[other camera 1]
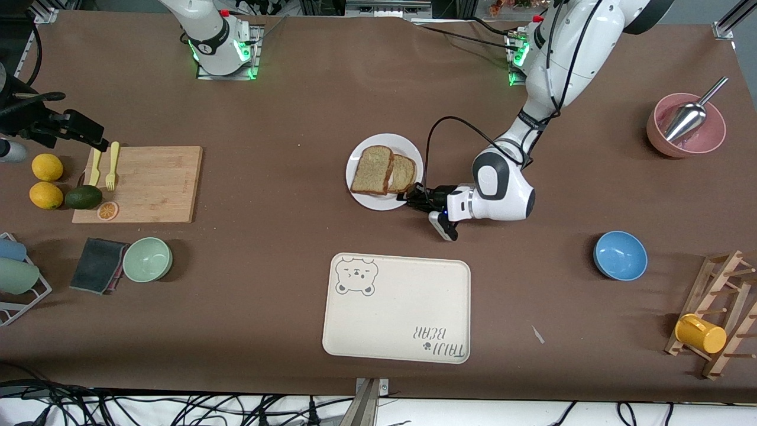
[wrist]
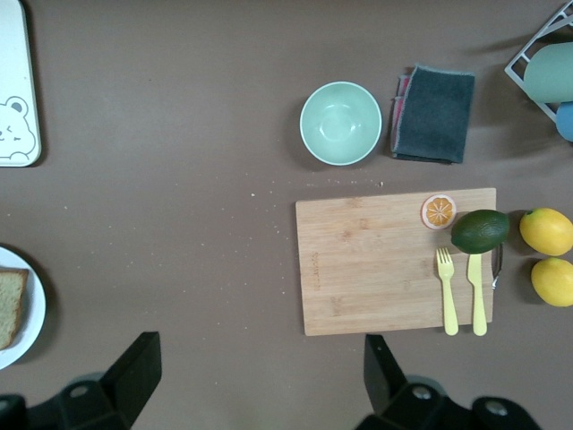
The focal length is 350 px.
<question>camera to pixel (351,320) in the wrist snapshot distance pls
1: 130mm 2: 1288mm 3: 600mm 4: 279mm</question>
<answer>3</answer>
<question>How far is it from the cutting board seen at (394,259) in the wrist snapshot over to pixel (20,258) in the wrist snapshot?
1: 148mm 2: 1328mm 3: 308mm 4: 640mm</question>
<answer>4</answer>
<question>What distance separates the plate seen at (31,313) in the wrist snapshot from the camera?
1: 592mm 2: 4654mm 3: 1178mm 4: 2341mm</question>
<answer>1</answer>
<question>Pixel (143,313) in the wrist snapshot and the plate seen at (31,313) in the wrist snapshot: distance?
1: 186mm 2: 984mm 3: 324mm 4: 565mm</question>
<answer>1</answer>
